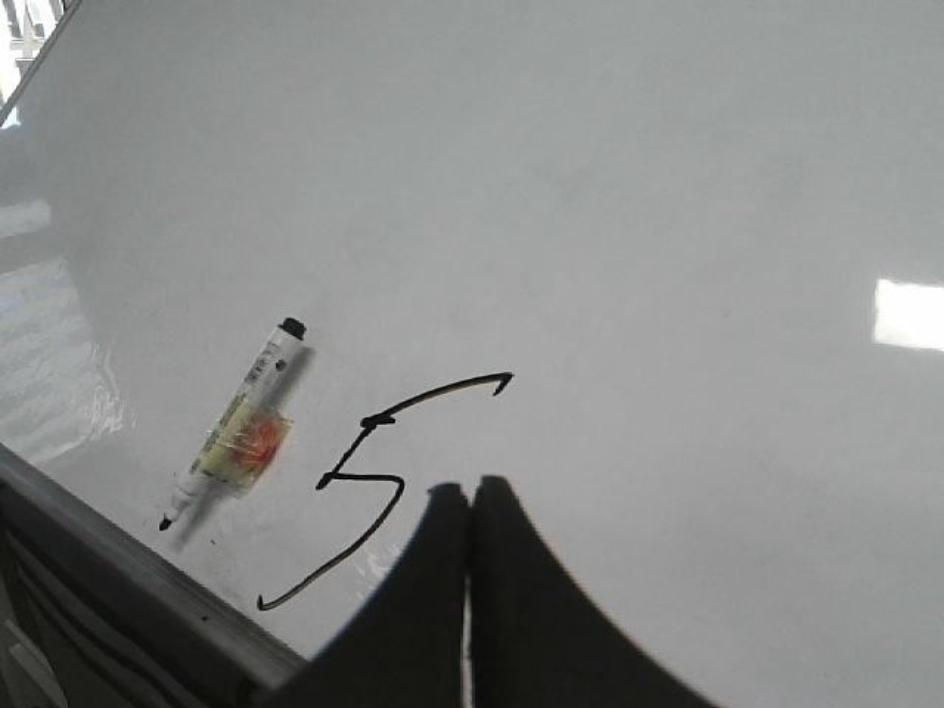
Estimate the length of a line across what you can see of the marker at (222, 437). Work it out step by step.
True size ≈ 13.4 cm
Endpoints: (161, 530), (299, 322)
Apparent size = √((299 − 161)² + (530 − 322)²) = 250 px
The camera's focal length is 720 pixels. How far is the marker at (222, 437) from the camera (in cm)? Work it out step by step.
Distance from the camera = focal length × true size / apparent size = 720 × 13.4 / 250 = 38.6 cm
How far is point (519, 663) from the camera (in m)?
0.067
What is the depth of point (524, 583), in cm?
8.2
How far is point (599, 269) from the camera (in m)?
0.335
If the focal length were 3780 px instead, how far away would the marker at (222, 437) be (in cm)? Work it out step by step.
Distance from the camera = focal length × true size / apparent size = 3780 × 13.4 / 250 = 202.6 cm
